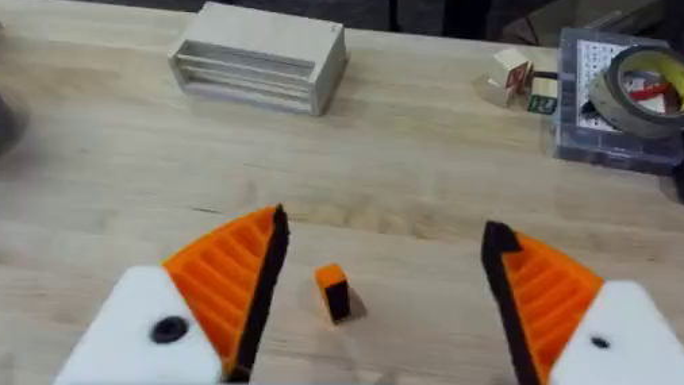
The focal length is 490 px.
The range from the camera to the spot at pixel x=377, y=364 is 42.9cm.
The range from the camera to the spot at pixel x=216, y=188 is 54.6cm.
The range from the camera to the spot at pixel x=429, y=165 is 54.6cm.
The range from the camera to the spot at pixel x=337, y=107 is 60.3cm.
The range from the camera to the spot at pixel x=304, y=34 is 60.2cm.
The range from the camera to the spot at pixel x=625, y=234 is 48.2cm.
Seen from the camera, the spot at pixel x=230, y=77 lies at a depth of 61.5cm.
